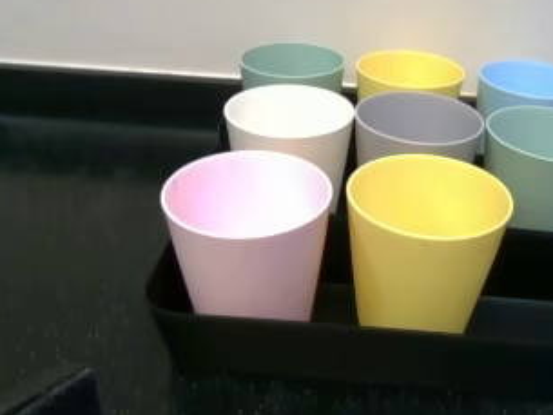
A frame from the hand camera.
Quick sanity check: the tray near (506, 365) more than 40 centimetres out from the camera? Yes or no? no
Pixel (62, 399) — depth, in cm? Roughly 9.2 centimetres.
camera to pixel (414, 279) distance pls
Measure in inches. About 9.8 inches.
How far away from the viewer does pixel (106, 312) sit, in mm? I'd estimate 335 millimetres.
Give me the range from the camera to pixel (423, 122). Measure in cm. 36.4 centimetres from the camera.
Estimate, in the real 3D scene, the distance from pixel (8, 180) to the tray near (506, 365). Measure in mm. Just about 372 millimetres.
